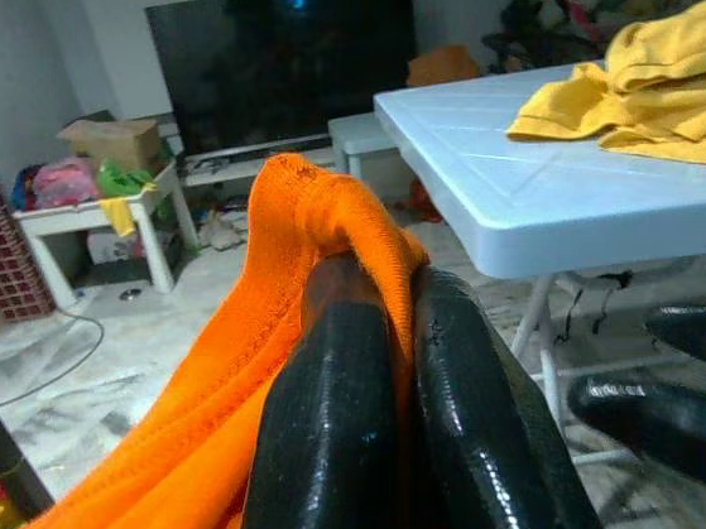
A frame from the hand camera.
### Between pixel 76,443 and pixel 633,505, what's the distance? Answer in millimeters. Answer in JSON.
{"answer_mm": 1245}

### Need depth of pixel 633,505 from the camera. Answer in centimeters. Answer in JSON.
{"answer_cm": 94.9}

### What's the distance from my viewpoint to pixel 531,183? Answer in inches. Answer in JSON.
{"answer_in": 19.6}

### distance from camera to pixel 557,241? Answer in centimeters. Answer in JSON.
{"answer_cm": 41.9}

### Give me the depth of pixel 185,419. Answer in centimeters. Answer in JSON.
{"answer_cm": 10.6}

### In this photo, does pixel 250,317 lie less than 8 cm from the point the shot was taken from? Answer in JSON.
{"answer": false}

